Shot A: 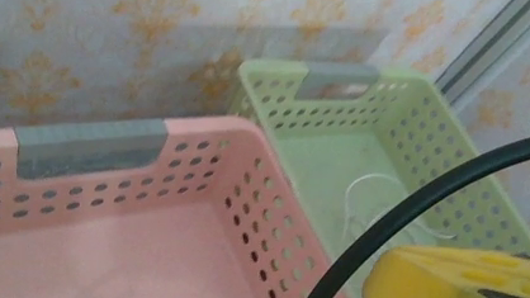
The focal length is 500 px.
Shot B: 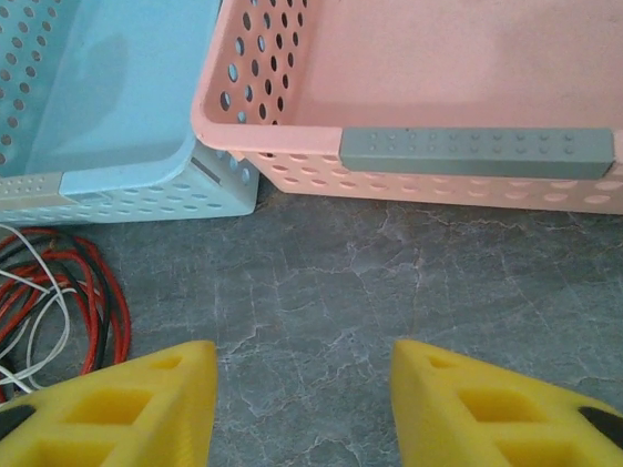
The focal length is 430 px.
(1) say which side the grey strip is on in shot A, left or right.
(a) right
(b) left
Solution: (b)
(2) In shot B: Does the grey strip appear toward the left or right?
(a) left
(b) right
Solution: (b)
